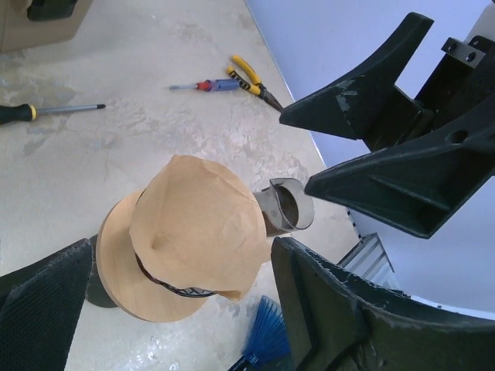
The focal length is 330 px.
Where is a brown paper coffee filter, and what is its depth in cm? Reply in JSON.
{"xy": [185, 196], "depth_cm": 26.3}
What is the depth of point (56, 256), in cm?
11.3
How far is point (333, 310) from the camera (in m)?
0.085
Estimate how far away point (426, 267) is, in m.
0.714
